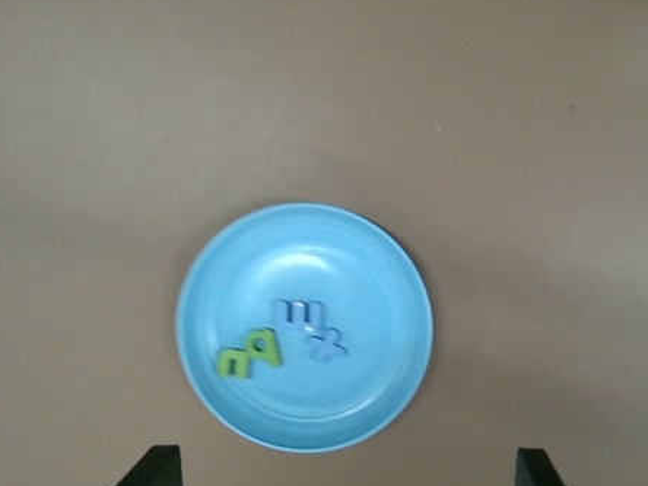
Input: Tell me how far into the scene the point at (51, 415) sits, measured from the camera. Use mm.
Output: 494
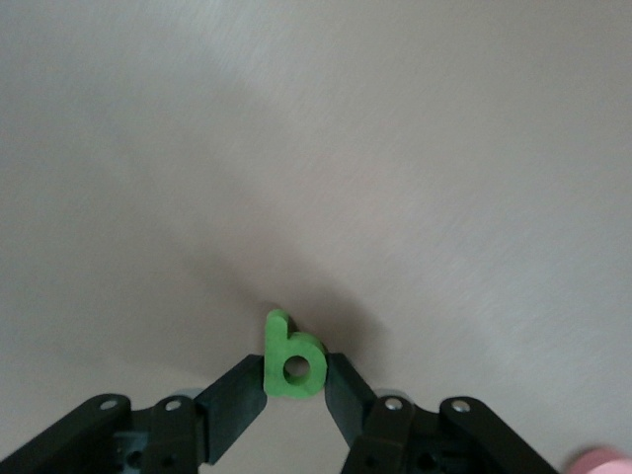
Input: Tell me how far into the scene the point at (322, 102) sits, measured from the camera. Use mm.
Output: 144
